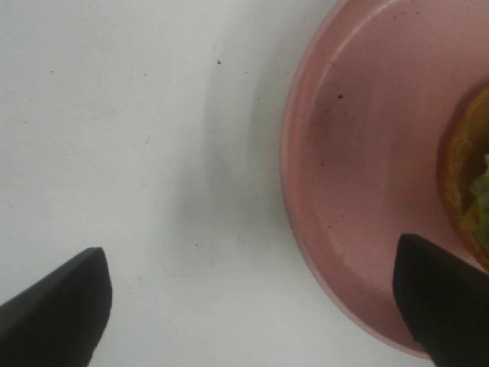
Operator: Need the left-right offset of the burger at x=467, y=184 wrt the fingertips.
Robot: right 0.120m
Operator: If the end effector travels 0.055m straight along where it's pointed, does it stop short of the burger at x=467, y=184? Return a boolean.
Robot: true
